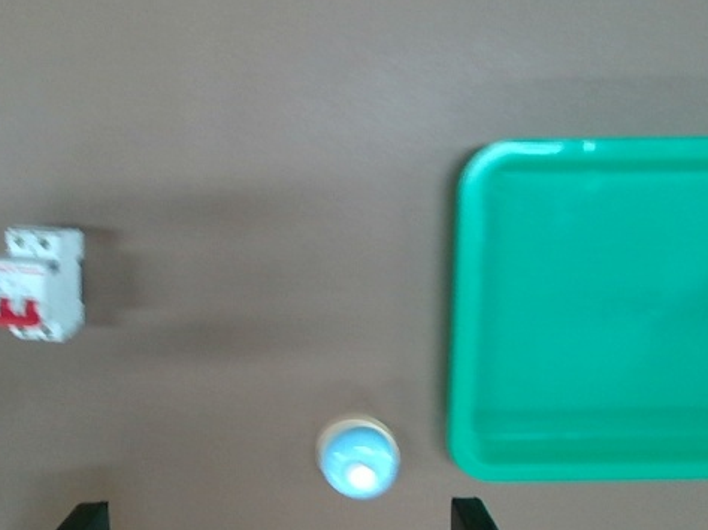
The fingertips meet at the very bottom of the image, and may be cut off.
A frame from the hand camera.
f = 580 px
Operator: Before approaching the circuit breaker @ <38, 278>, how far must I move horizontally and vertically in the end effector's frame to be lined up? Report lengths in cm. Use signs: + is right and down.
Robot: [-17.4, -4.8]
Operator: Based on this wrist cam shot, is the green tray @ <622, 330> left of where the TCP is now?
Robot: no
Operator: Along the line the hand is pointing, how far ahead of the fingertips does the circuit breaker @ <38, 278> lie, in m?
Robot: 0.229
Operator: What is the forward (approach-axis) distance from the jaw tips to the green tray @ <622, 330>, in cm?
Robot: 29.4
